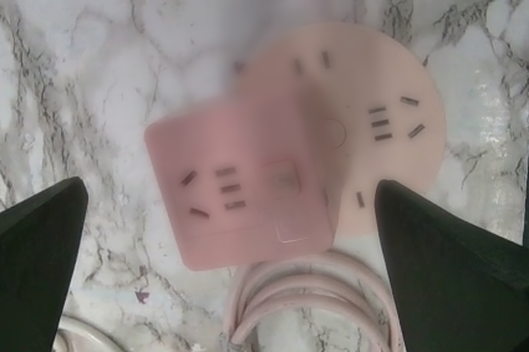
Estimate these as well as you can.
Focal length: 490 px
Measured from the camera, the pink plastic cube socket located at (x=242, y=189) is 6.8 in away.
